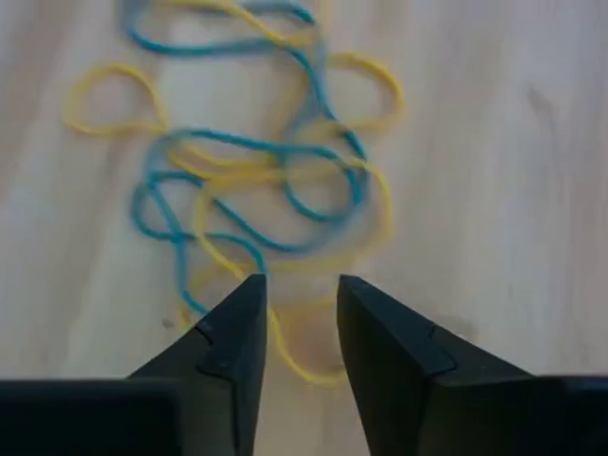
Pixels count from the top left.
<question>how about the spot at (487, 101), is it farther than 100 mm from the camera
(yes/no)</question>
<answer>Yes.</answer>
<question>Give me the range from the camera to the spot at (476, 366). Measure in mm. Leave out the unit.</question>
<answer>65</answer>
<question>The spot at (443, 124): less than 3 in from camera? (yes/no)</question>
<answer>No.</answer>
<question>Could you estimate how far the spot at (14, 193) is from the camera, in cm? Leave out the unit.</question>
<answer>14.6</answer>
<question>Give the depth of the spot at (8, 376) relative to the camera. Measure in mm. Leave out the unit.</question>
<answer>131</answer>
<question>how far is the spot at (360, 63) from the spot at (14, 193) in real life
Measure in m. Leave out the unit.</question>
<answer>0.140</answer>
